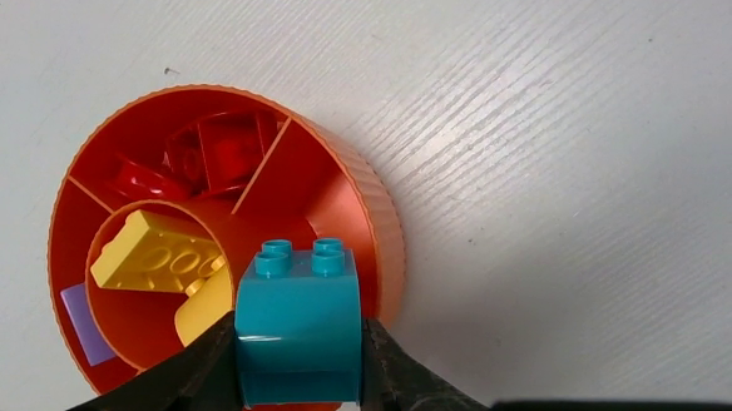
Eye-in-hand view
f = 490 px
If a person looks straight into the lens, is the cyan brick located at 298,320 on their left side relative to the yellow bricks located at 156,254? yes
Sweeping a vertical line from the image's left edge toward its right, would it reach the empty wedge located at 312,196 before the yellow bricks located at 156,254? no
With two side-by-side cameras at this spot, which would have the bigger pixel offset between views: the cyan brick located at 298,320 or the empty wedge located at 312,196? the cyan brick
